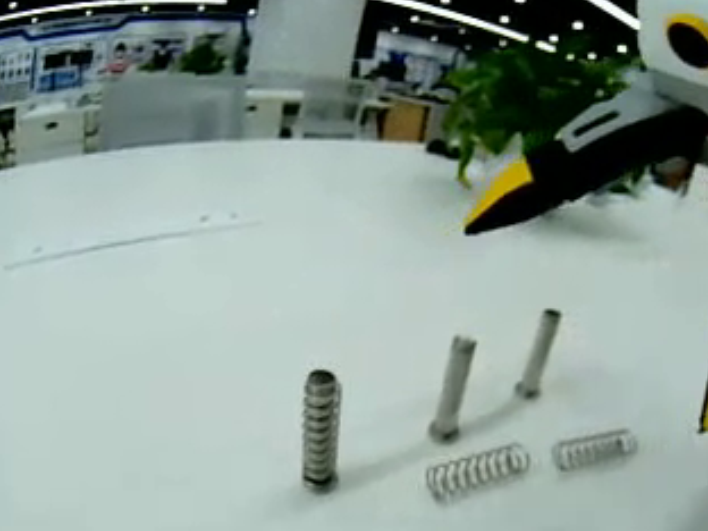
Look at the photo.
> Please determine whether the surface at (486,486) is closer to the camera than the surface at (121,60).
Yes
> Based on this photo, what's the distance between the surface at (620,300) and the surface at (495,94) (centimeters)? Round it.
38
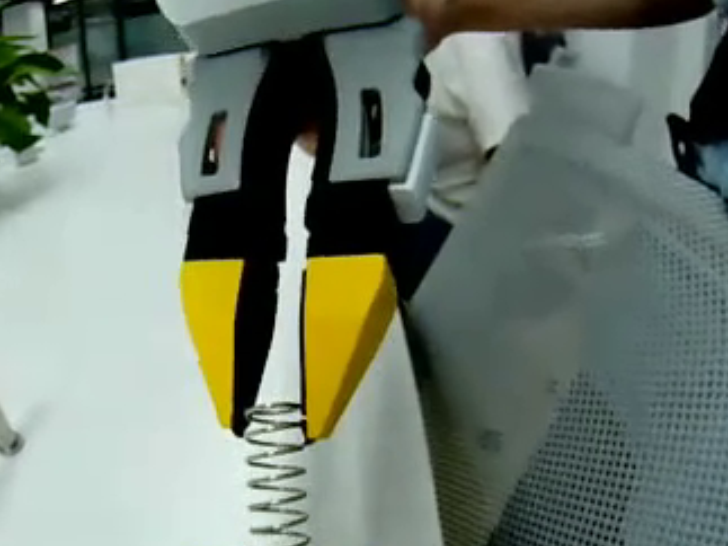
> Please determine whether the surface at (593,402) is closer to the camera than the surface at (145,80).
Yes
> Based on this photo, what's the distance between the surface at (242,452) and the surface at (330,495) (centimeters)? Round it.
5
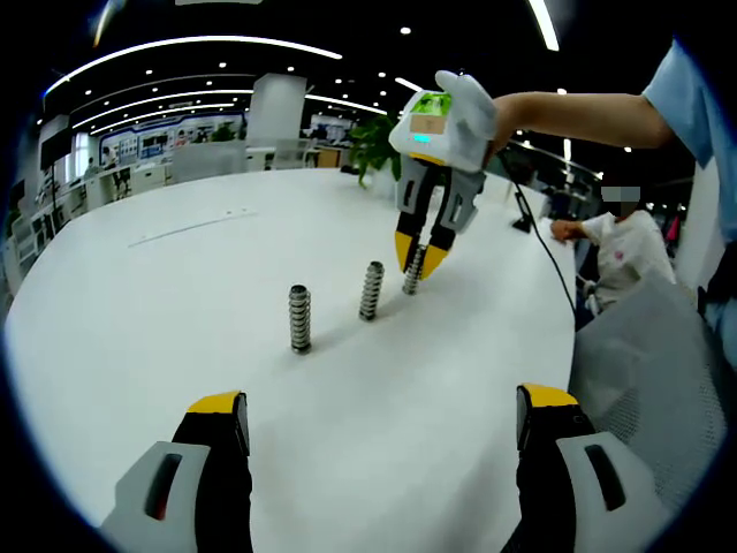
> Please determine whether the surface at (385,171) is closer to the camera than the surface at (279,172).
Yes
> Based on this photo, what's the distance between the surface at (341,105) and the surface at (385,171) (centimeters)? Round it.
620
